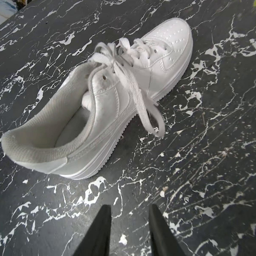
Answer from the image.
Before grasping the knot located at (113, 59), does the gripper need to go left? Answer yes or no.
Yes.

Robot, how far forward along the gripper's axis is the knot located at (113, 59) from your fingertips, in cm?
Around 9.8 centimetres.

